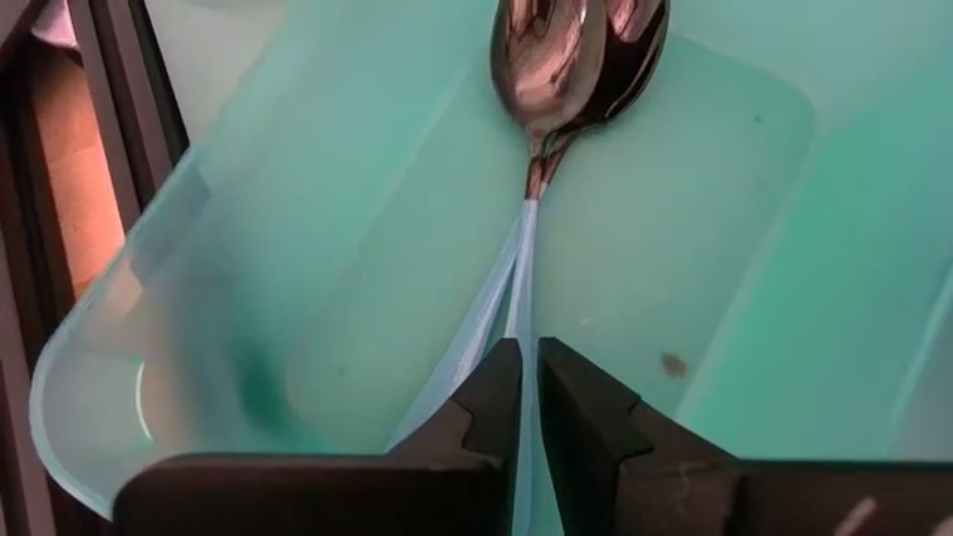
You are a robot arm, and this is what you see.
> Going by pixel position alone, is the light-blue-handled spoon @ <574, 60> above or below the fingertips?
above
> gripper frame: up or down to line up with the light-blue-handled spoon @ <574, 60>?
up
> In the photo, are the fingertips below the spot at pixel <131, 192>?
yes
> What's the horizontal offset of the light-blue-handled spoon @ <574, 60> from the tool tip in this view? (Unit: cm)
1.6 centimetres to the right
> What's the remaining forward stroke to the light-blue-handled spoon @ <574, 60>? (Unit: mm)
51 millimetres
